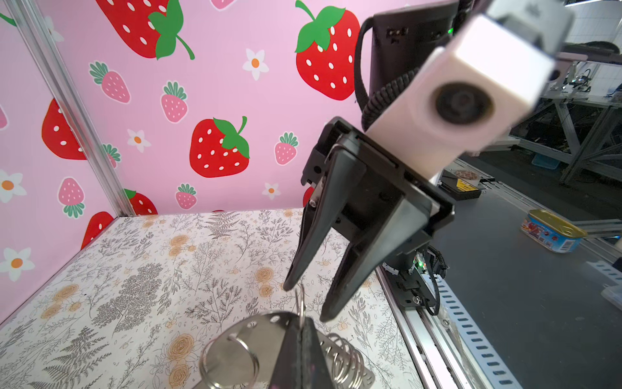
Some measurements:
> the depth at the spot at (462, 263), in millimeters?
around 487 mm
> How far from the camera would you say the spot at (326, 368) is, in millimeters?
around 67 mm
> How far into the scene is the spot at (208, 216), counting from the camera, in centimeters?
around 66.2 cm
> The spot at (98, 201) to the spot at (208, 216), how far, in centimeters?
around 31.7 cm
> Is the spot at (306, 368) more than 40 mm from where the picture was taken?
yes
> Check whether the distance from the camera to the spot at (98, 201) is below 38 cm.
no
